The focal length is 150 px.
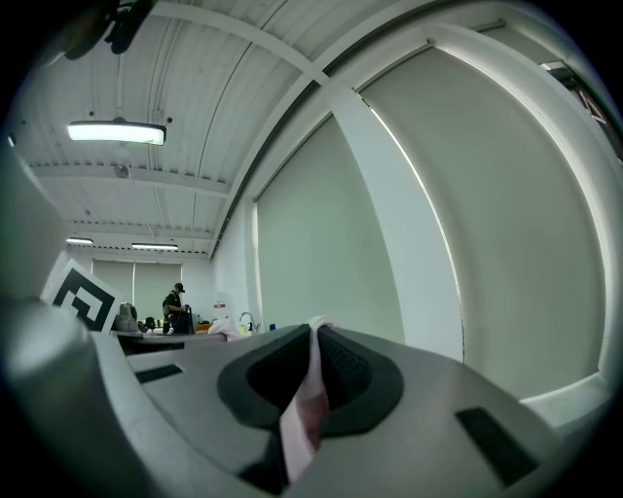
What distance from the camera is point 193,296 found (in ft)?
13.41

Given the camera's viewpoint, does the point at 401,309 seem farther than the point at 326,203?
No

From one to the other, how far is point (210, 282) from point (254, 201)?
13.479ft

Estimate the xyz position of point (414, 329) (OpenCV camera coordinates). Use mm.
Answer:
(367, 274, 443)

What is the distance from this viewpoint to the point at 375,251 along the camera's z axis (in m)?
0.74

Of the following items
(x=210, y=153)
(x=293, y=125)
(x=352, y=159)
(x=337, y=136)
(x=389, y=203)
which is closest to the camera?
(x=389, y=203)

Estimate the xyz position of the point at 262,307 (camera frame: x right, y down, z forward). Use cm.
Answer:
(-64.0, 66.8, 172.5)

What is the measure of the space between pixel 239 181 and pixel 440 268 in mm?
2304

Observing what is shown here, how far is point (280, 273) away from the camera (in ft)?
4.66

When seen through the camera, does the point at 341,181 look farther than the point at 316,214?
No

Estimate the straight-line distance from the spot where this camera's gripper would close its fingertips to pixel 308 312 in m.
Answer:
1.07

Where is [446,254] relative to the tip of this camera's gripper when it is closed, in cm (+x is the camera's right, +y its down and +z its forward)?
(44.6, -5.3, 28.4)

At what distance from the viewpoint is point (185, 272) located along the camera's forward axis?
408.5 cm

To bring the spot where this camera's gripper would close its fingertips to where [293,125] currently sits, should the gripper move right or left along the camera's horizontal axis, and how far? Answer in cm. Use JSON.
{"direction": "left", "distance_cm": 18.1}

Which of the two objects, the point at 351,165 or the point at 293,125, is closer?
the point at 351,165

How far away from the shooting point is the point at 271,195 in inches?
67.70

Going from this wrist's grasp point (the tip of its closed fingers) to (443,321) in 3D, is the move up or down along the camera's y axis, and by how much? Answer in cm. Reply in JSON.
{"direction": "down", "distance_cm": 17.1}

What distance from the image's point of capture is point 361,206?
80.9cm

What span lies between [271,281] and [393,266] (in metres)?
1.33

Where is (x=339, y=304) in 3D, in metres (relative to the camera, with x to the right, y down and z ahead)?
(0.160, 0.316, 0.887)

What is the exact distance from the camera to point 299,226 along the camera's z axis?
1.24m

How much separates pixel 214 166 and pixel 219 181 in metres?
0.32

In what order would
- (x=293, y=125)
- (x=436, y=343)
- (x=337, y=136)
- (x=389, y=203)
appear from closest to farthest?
(x=436, y=343) < (x=389, y=203) < (x=337, y=136) < (x=293, y=125)

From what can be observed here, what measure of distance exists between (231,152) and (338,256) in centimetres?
189.3

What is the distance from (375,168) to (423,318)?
2.158ft

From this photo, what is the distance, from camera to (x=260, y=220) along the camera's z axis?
1.92 metres

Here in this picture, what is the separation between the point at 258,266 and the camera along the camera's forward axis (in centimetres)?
185.1
